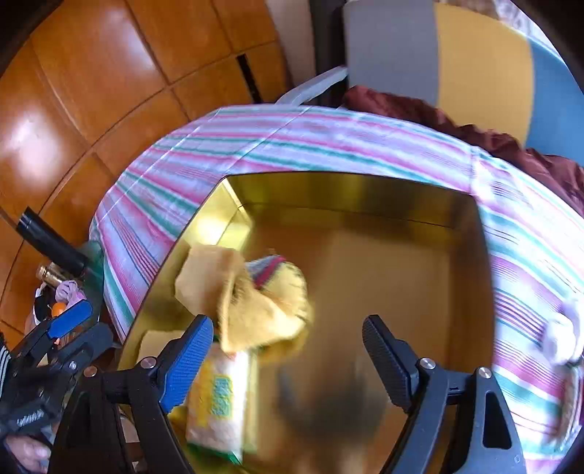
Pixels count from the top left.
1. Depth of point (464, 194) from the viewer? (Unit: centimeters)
Approximately 15 cm
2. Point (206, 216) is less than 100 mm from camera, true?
No
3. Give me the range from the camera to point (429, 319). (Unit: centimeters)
Approximately 15 cm
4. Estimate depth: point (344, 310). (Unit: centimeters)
Approximately 18 cm
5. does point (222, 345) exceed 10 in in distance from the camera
No
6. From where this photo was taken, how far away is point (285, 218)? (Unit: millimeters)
Approximately 253 mm
